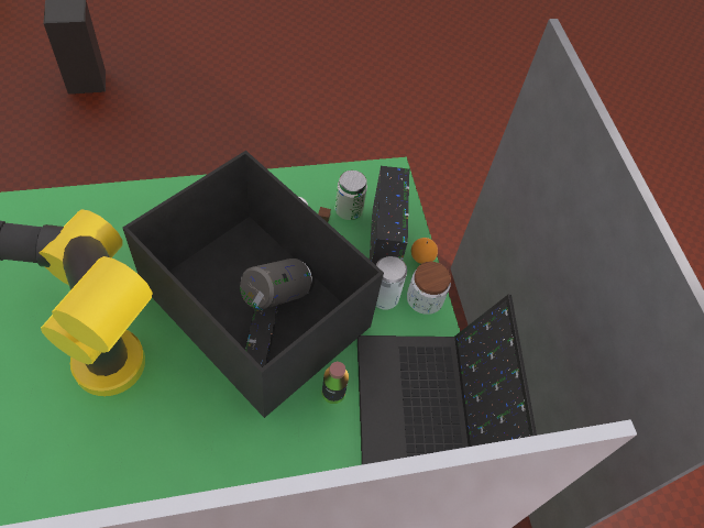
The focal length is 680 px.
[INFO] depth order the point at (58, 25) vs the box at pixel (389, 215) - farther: point at (58, 25)
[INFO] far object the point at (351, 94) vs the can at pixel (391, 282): point at (351, 94)
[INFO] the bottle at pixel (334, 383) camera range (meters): 1.3
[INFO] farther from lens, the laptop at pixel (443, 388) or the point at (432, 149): point at (432, 149)
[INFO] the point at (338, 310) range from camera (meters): 1.2
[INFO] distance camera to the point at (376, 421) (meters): 1.3
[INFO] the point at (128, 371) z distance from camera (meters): 1.3
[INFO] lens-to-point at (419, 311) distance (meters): 1.5
